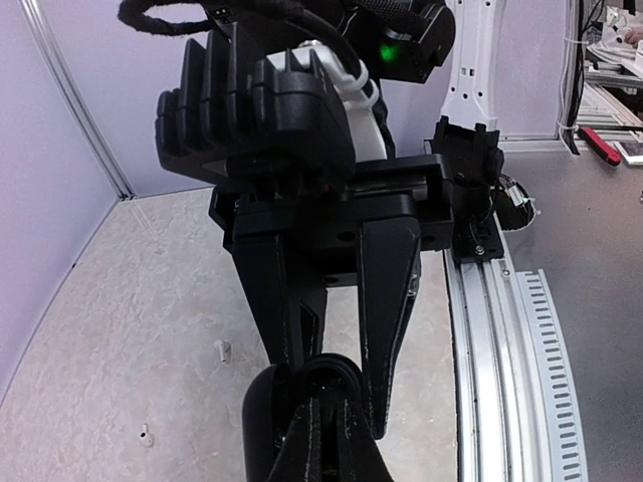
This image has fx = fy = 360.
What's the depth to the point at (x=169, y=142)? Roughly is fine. It's 6 cm away.
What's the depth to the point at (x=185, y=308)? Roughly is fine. It's 48 cm away.
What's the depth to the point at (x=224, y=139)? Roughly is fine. It's 6 cm away.
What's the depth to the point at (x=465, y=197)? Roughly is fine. It's 45 cm away.
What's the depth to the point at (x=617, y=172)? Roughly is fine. It's 48 cm away.
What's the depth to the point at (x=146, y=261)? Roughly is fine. It's 58 cm away.
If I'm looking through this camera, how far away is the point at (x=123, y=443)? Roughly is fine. Somewhere near 34 cm.
